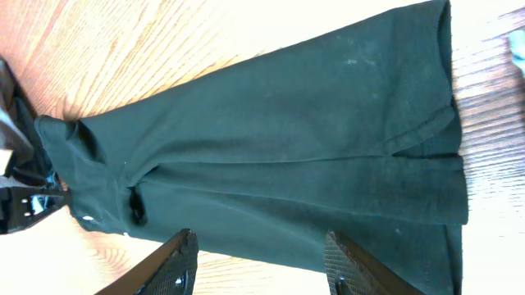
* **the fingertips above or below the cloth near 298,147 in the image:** below
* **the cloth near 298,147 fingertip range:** 14.4 cm
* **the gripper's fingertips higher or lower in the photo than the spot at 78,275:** higher
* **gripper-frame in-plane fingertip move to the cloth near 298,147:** right by 3.2 cm / down by 2.5 cm
